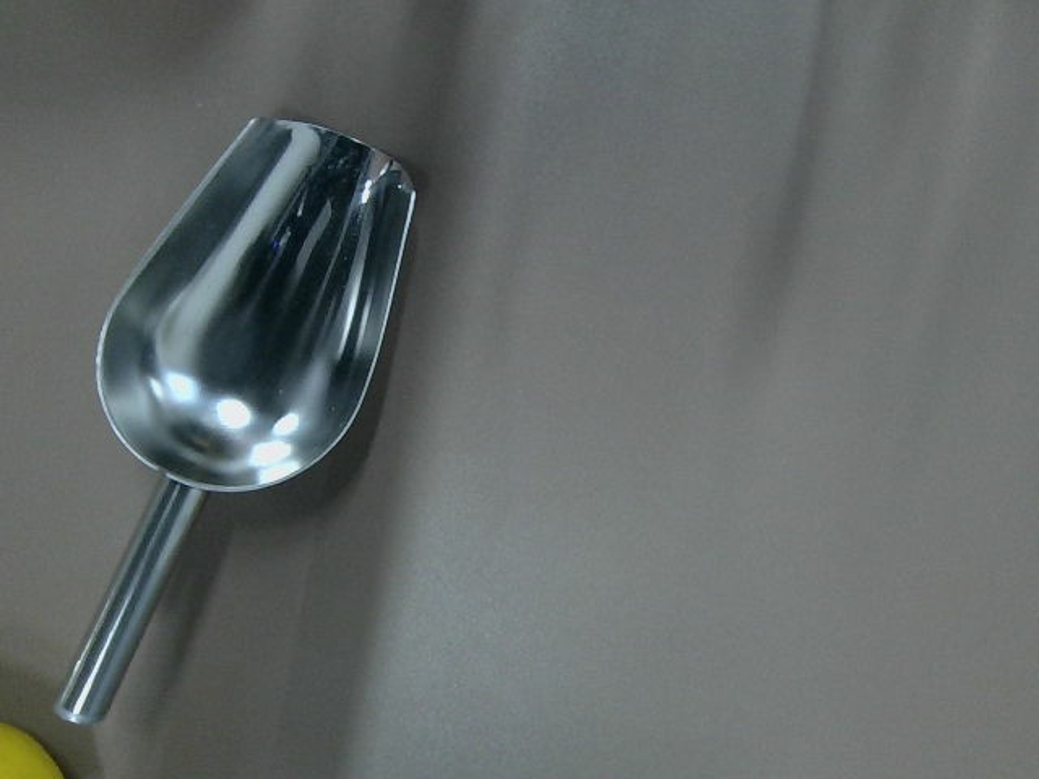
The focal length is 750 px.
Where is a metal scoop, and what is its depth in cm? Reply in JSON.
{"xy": [244, 331], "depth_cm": 28.0}
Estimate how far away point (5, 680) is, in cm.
32.3
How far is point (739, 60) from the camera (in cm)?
30.4
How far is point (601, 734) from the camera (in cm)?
32.5
